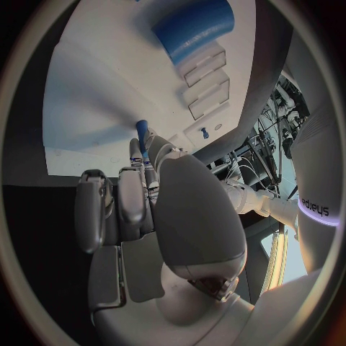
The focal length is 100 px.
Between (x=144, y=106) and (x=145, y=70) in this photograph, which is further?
(x=144, y=106)

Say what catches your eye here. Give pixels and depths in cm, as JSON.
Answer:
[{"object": "peg", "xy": [142, 134], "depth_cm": 12.1}]

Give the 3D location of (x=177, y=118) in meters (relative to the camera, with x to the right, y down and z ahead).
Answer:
(0.012, -0.077, 0.162)

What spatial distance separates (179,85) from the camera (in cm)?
10.7

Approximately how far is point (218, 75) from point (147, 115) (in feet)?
0.35

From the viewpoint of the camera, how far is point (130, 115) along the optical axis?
12.0 centimetres

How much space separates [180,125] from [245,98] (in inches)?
6.68

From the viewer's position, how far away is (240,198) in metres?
0.30

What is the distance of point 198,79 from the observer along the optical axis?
0.09 metres

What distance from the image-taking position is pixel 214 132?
0.26m

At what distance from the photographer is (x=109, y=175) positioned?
24.2cm

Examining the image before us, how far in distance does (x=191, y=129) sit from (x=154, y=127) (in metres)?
0.08

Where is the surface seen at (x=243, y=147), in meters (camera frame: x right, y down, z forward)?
(1.059, -0.291, 1.153)

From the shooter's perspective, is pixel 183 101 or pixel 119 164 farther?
pixel 119 164

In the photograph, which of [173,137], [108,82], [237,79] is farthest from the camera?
[173,137]

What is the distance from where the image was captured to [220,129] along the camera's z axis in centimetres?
24.8

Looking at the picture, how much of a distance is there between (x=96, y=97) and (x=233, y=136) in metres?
0.47

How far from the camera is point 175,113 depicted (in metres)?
0.15
